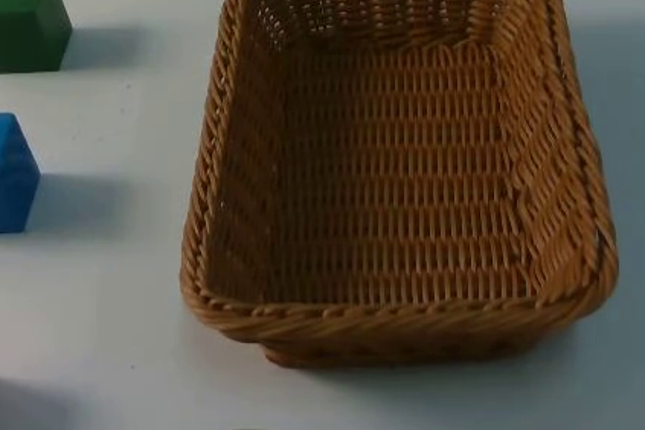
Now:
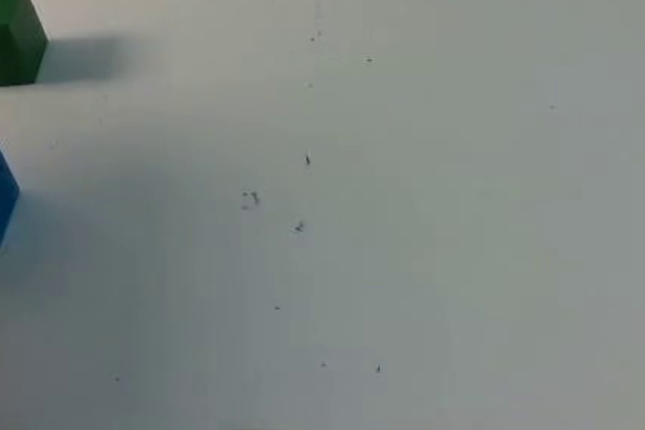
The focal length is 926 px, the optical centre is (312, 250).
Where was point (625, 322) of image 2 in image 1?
[642, 323]
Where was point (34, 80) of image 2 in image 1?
[58, 66]
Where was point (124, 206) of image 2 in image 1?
[144, 194]
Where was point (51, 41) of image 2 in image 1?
[75, 29]
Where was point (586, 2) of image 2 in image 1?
[611, 2]
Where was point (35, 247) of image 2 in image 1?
[55, 232]
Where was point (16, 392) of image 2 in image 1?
[32, 374]
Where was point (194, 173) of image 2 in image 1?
hidden
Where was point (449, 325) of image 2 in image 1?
hidden
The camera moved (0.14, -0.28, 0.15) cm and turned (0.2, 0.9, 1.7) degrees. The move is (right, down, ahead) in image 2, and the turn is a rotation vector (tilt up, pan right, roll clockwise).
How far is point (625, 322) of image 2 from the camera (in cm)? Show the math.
Match in image 1: (642, 323)
Lens distortion: small
Corrected for the turn = (642, 323) rotated by (-0.2, -0.9, -1.7) degrees = (628, 316)
Shift in y = 316 - 322 = -6 px, too small to triangulate
Depth by eye ≈ 46.2 cm
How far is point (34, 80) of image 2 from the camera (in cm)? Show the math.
Match in image 1: (58, 66)
Lens distortion: small
Corrected for the turn = (58, 66) rotated by (-0.2, -0.9, -1.7) degrees = (37, 76)
Shift in y = 76 - 80 = -4 px, too small to triangulate
Depth by eye ≈ 64.0 cm
